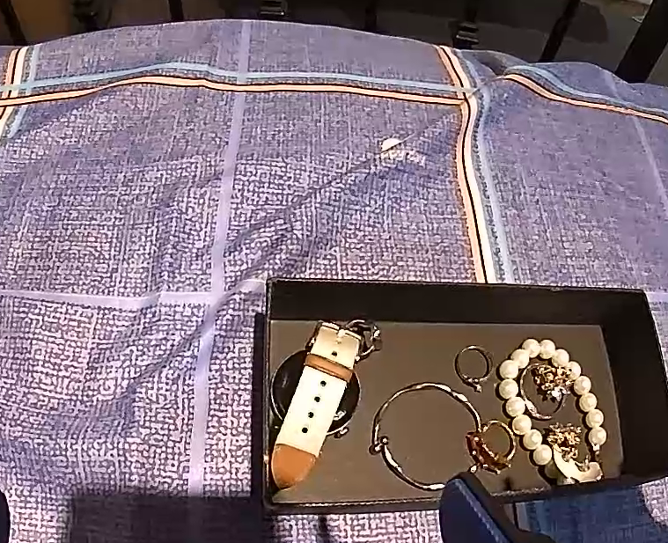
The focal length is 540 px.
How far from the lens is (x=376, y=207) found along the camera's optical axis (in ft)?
0.972

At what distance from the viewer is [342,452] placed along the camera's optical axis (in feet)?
0.771

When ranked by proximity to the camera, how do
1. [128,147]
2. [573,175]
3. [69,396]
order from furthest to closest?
1. [573,175]
2. [128,147]
3. [69,396]

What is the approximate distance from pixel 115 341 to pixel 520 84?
1.012 feet

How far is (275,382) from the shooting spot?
0.783 ft

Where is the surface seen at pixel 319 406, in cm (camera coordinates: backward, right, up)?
(-18.9, -0.4, -4.8)

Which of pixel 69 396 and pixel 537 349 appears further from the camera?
pixel 537 349

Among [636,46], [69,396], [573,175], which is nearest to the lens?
[69,396]

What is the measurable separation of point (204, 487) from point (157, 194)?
0.521 feet

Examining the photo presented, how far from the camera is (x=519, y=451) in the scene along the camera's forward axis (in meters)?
0.246

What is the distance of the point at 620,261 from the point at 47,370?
335 mm

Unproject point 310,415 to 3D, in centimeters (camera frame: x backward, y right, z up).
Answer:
(-18.8, -0.8, -5.1)

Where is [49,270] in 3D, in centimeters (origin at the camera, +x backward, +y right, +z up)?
(-25.4, -14.7, 0.3)

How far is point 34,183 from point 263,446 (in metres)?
0.205

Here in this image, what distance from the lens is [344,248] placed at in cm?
28.6

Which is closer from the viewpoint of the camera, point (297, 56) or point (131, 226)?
point (131, 226)

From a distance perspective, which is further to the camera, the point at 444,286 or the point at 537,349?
the point at 537,349

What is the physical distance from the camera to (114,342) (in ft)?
0.790

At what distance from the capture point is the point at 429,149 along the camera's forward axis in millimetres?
311

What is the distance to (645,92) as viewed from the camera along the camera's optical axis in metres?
0.399

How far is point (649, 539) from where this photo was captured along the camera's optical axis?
0.229 meters

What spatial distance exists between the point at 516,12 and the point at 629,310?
129.5 cm

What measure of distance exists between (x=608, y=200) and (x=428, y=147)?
0.135m
